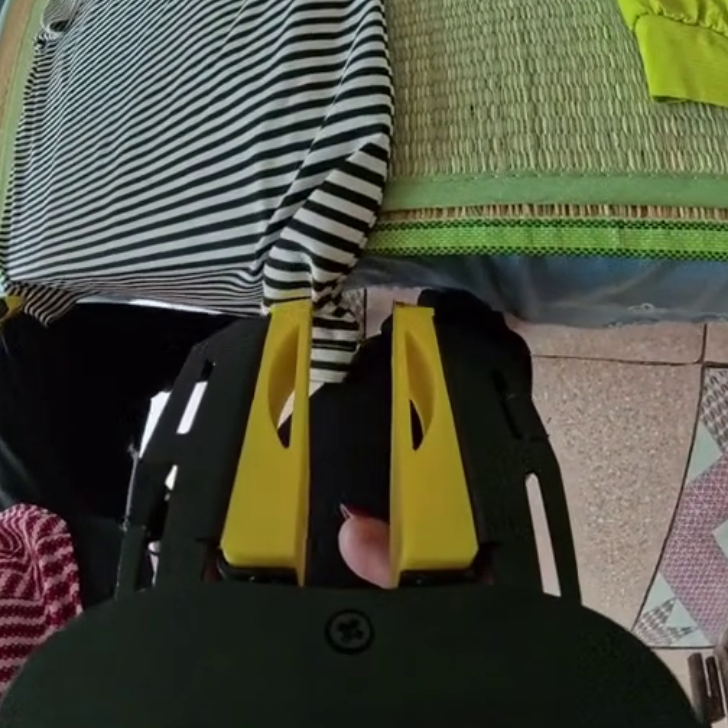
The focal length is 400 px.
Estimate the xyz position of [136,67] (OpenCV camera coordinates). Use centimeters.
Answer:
(-18.1, -22.9, 23.2)

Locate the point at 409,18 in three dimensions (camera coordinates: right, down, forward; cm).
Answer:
(2.2, -15.6, 14.1)

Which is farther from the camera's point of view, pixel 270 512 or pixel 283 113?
pixel 283 113

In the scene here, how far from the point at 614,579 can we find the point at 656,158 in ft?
2.544

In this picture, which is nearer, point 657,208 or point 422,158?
point 657,208

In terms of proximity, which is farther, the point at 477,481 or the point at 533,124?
the point at 533,124

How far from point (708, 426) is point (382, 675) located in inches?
28.04

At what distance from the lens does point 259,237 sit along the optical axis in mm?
183

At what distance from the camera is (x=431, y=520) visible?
0.223 ft

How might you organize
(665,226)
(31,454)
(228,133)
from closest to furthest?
(665,226) < (228,133) < (31,454)

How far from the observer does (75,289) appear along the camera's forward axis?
34.9cm

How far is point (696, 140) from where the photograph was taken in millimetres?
100

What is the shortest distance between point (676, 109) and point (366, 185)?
12.6 centimetres

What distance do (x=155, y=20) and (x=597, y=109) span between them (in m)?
0.326

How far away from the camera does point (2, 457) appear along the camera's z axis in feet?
1.031

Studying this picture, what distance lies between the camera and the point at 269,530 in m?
0.065

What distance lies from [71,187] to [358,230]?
0.310 m

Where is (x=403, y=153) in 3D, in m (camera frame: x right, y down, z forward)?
(0.017, -0.085, 0.150)

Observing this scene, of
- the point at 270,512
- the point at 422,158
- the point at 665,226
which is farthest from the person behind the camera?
the point at 422,158

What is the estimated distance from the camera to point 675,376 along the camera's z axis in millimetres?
522

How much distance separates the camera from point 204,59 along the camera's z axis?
191 mm

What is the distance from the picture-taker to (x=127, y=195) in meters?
0.241

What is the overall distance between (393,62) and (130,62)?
250mm
